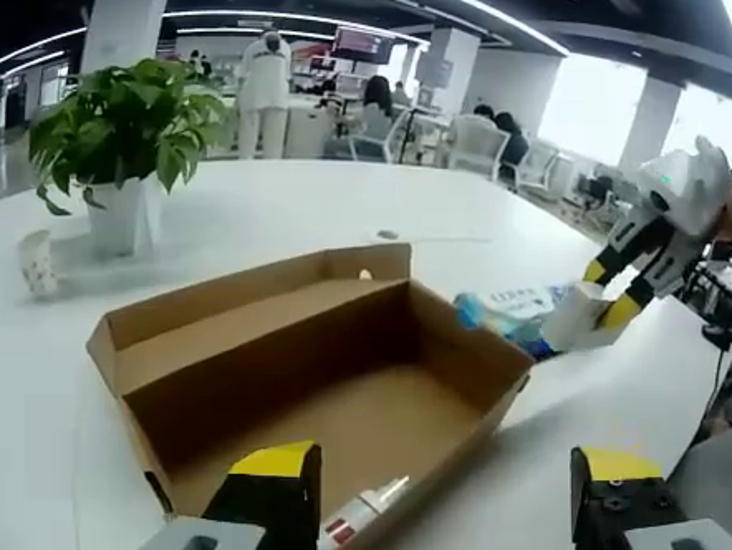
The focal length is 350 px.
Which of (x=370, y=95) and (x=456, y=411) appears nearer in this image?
(x=456, y=411)

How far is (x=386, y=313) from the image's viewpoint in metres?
0.353

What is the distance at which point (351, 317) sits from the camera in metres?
0.322

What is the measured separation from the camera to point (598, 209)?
13.010 ft

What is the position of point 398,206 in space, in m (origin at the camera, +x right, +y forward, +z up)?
(0.074, 0.826, 0.164)

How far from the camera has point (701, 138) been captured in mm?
166

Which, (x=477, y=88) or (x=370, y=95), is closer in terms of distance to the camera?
(x=370, y=95)

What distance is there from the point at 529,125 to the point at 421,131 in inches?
118.87

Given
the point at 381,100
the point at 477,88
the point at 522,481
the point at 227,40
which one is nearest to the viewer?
the point at 522,481

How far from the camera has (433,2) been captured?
14.548ft

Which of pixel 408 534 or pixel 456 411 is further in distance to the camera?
pixel 456 411

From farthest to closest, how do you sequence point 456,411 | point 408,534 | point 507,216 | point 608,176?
1. point 608,176
2. point 507,216
3. point 456,411
4. point 408,534

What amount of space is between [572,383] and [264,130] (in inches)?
113.67

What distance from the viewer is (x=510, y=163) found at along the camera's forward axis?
323.0 cm

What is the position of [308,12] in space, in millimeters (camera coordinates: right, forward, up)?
(-1356, 5190, 4878)

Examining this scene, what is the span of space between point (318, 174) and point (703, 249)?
91.5 centimetres

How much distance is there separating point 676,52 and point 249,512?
5.751 meters

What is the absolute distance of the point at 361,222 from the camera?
2.308 feet

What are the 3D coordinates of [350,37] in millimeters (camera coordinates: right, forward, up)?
(-278, 2889, 2323)

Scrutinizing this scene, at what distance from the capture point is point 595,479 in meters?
0.069

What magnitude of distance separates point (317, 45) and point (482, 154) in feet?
15.268

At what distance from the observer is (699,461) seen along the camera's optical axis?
227mm

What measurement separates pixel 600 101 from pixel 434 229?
572.6 cm
